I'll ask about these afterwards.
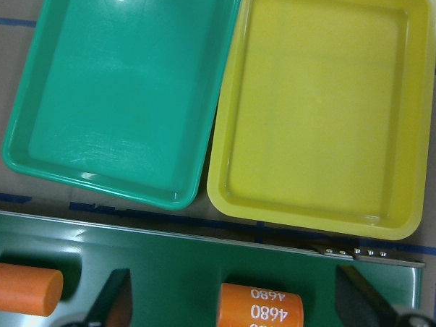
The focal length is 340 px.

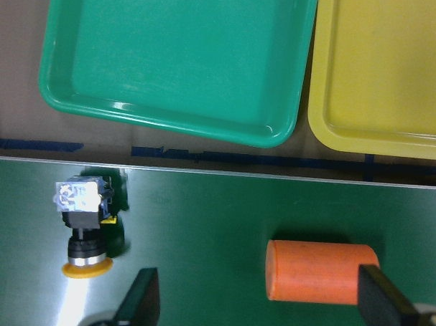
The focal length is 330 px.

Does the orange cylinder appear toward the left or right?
right
